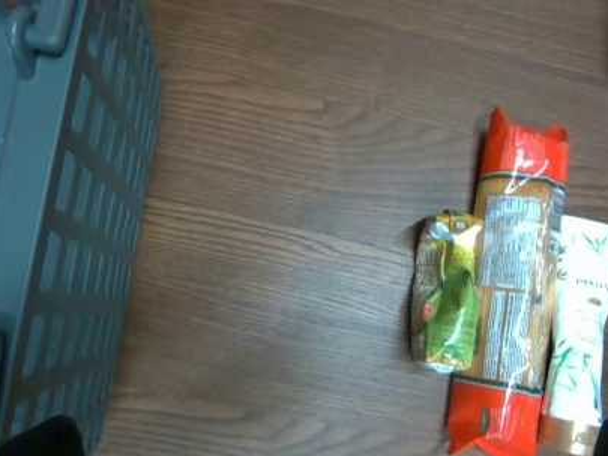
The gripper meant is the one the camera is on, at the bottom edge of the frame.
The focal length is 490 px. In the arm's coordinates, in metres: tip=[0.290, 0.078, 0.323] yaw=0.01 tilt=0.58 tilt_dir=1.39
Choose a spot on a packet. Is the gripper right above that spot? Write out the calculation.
Packet: pixel (446, 306)
Going straight down, the gripper lands at: (281, 351)
Offset right in the picture ≈ 0.128 m
Offset up in the picture ≈ 0.039 m
Picture right, in the arm's axes = (cos(yaw), sin(yaw)) = (cos(0.01), sin(0.01)) = (1.000, 0.010)
Picture up, in the arm's axes = (-sin(yaw), cos(yaw)) = (-0.010, 1.000)
Move = offset right * picture right + offset up * picture up = 0.128 * (1.000, 0.010) + 0.039 * (-0.010, 1.000) = (0.128, 0.040) m
Target = tip + move = (0.290, 0.078) + (0.128, 0.040) = (0.418, 0.118) m
Length of the move = sqrt(0.128^2 + 0.040^2) = 0.134 m
Lined up (within 0.02 m)? 0.134 >= 0.02, so no
